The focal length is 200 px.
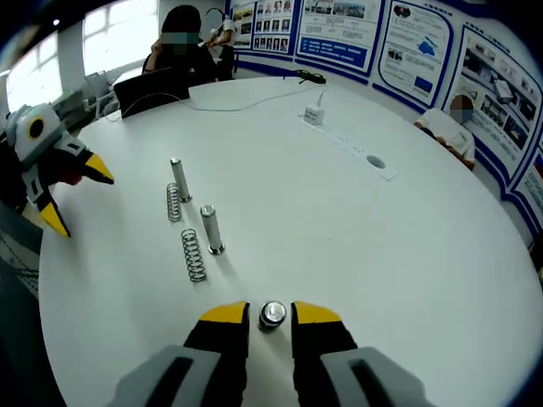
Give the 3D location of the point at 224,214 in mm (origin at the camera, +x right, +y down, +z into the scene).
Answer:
(-52, 12, 214)

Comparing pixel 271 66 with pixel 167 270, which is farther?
pixel 271 66

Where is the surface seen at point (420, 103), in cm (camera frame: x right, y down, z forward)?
(141.0, -96.8, 127.3)

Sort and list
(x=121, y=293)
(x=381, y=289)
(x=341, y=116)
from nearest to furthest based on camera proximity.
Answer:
(x=121, y=293) < (x=381, y=289) < (x=341, y=116)

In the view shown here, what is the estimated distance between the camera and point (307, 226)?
21.3cm

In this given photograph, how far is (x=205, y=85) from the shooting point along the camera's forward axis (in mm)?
641

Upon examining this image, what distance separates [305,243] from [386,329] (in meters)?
0.124

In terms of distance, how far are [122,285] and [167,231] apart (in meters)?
0.079

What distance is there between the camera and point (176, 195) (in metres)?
0.224

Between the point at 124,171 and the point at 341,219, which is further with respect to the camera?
the point at 124,171

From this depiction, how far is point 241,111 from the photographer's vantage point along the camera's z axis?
434 mm

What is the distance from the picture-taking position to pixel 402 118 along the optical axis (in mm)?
663

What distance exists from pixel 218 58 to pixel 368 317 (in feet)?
8.200

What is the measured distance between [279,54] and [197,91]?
8.809ft

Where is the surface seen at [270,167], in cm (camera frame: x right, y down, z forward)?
(-0.2, -5.2, 28.1)

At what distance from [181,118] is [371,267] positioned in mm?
468

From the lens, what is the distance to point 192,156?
0.287 metres

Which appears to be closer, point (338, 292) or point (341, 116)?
point (338, 292)

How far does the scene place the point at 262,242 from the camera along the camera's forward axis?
19.4cm

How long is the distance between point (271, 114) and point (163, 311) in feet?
1.421

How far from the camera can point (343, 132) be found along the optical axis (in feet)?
1.332

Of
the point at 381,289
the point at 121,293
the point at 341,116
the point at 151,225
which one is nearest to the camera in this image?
the point at 121,293

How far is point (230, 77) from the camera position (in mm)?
1992
